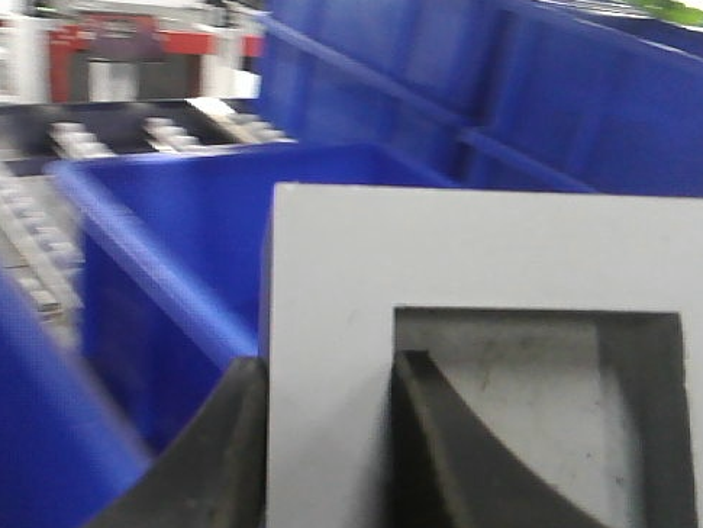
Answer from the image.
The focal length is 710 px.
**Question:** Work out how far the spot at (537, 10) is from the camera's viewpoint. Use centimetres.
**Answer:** around 74.2 cm

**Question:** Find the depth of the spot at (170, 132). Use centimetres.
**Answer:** around 106.1 cm

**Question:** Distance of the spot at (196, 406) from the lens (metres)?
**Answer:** around 0.474 m

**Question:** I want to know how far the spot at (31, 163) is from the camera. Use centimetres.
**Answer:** around 95.4 cm

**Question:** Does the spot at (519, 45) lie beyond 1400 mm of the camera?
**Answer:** no

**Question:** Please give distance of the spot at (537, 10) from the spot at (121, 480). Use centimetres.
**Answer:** around 63.6 cm

